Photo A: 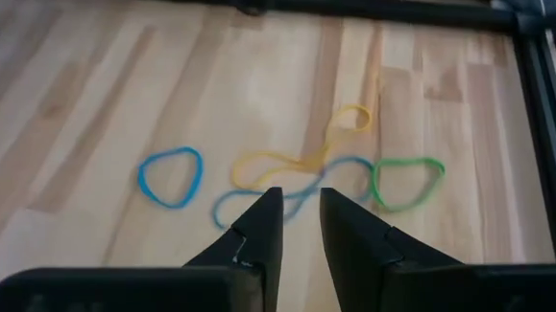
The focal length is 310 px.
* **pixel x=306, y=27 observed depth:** 36.1 cm.
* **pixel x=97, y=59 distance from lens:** 35.3 cm.
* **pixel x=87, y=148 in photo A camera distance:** 30.1 cm.
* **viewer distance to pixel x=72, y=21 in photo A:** 38.4 cm.
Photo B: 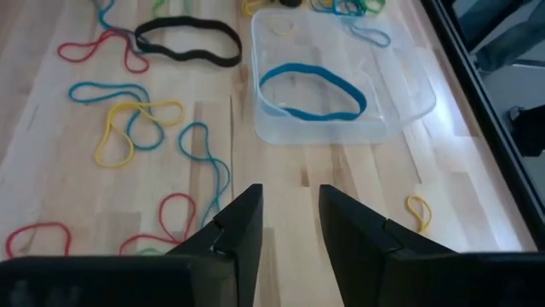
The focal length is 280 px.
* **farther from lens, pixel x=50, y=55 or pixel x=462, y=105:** Pixel x=462, y=105.
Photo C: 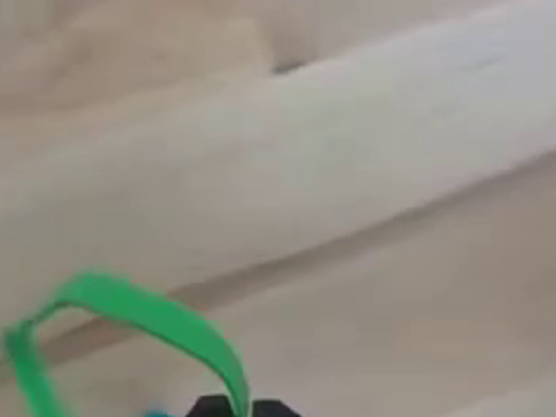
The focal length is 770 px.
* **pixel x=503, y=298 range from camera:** 19.1 cm.
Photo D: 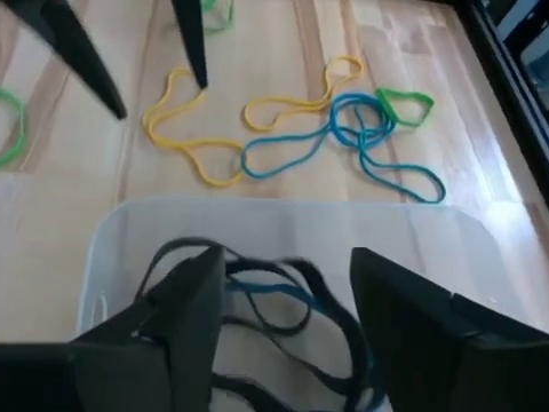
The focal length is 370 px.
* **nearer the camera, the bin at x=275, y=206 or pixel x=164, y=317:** Pixel x=164, y=317.
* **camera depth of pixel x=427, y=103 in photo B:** 40.5 cm.
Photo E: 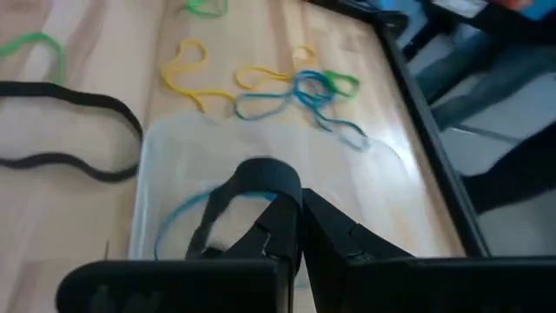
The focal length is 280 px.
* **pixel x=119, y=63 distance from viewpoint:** 27.2 cm.
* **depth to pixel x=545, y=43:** 115.1 cm.
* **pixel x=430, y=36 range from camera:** 155.0 cm.
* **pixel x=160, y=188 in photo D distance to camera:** 25.7 cm.
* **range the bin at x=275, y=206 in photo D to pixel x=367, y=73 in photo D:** 18.3 cm.
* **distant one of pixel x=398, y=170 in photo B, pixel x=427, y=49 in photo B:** Pixel x=427, y=49 in photo B.
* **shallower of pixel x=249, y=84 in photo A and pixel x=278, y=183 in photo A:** Pixel x=278, y=183 in photo A.
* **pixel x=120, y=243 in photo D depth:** 23.2 cm.
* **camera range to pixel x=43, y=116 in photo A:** 32.0 cm.
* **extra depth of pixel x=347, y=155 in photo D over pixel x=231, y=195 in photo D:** 4.3 cm.
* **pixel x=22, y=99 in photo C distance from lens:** 15.9 cm.
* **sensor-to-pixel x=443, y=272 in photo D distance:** 27.5 cm.
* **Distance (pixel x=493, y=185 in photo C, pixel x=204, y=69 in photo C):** 7.3 cm.
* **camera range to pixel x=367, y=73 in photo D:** 36.4 cm.
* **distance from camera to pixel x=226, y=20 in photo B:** 40.9 cm.
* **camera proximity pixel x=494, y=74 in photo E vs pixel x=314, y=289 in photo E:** Pixel x=314, y=289 in photo E.
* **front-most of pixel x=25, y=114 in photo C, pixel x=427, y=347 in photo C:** Pixel x=25, y=114 in photo C.
